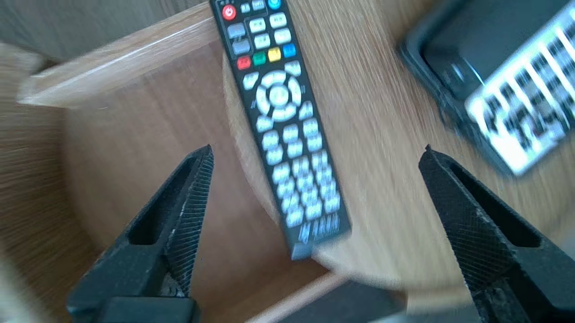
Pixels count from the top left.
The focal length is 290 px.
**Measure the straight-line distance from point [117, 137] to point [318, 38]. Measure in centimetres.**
21.9 cm

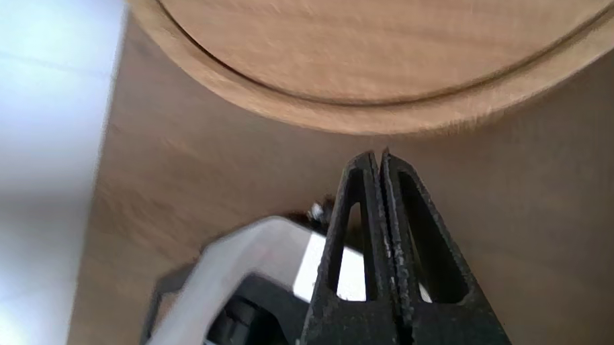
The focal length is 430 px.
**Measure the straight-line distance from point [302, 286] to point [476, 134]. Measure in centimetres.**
45.4 cm

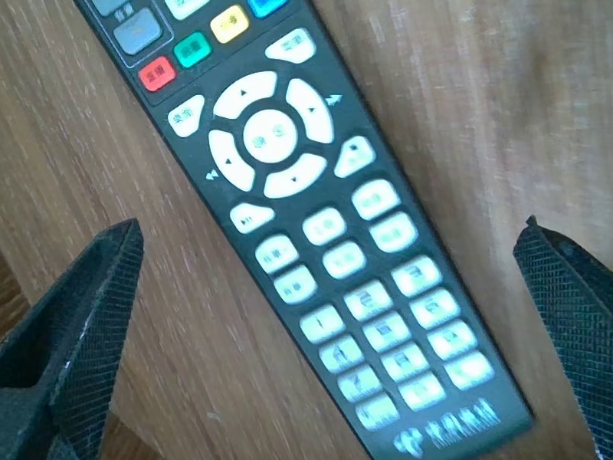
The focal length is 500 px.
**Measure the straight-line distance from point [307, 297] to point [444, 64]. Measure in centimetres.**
7.3 cm

